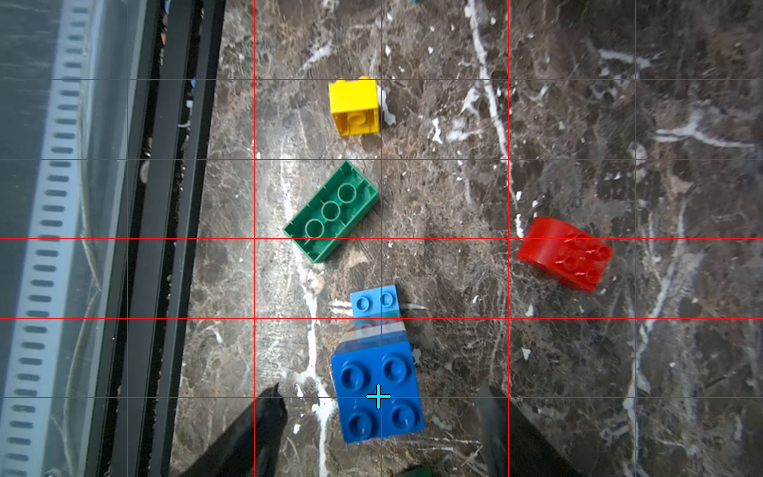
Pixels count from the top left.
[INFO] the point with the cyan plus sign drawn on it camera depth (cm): 10.2
